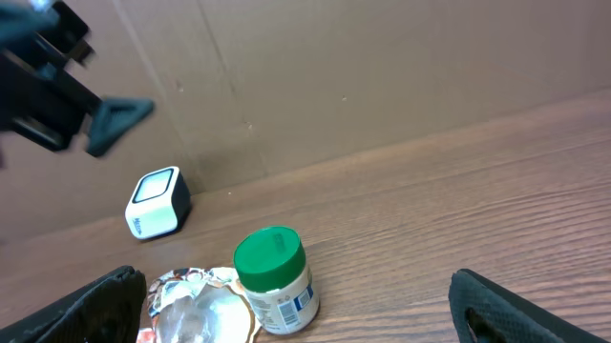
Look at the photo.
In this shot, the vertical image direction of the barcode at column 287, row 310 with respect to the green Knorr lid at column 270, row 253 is down.
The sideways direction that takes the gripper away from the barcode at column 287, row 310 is right.
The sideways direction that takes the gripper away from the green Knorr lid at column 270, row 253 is right.
